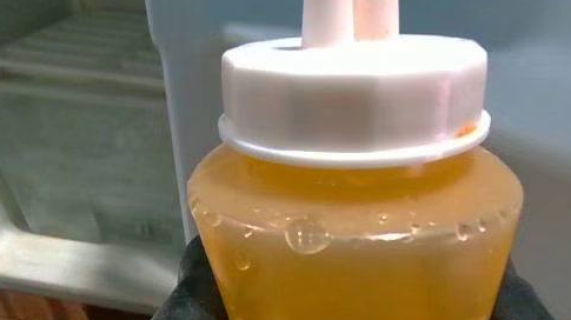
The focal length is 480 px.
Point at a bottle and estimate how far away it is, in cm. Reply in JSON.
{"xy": [357, 298], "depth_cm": 5.8}
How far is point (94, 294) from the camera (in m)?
0.60
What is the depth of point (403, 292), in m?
0.06
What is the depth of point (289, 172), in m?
0.06
